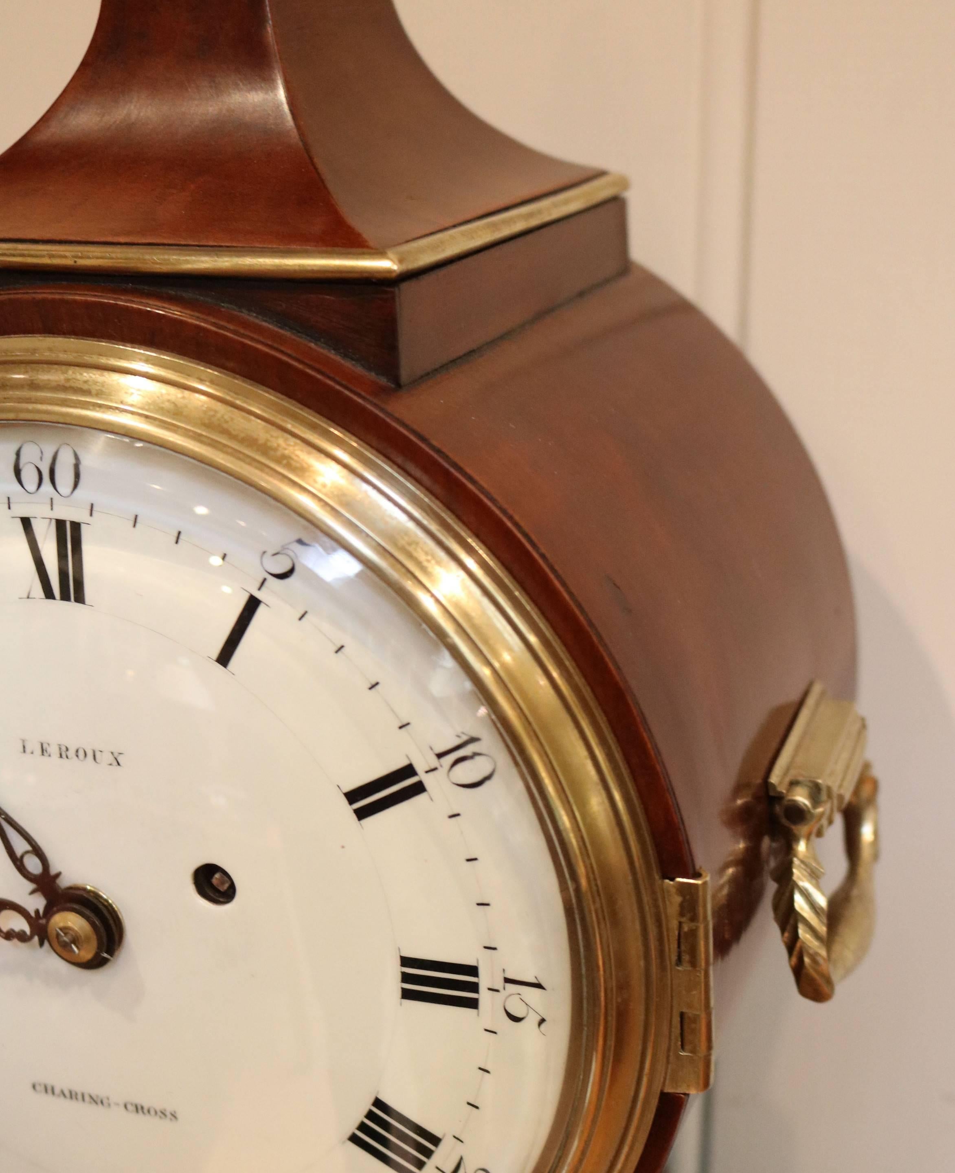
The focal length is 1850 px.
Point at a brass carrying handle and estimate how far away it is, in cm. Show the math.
Pixel: (805, 818)
Opposite edges: (824, 689), (824, 1001)
Size in pixels = 1001 - 689 = 312 px
Real size ≈ 6.9 cm
Depth = focal length × real size / size in pixels = 1850 × 6.9 / 312 = 40.9 cm
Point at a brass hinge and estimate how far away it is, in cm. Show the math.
Pixel: (691, 984)
Opposite edges: (689, 881), (691, 1090)
Size in pixels = √((691 - 689)² + (1090 - 881)²) = 209 px
Real size ≈ 4.1 cm
Depth = focal length × real size / size in pixels = 1850 × 4.1 / 209 = 36.3 cm
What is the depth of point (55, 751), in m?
0.39
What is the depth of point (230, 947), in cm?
38.5
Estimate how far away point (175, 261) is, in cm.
36.8
